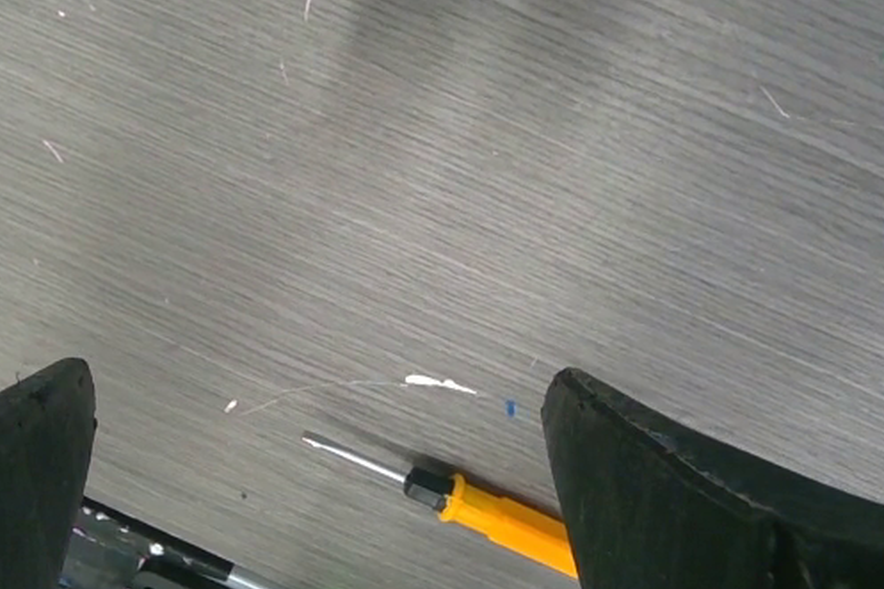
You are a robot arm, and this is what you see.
Current distance from fingertips to the screwdriver?
=> Estimated at 0.187 m.
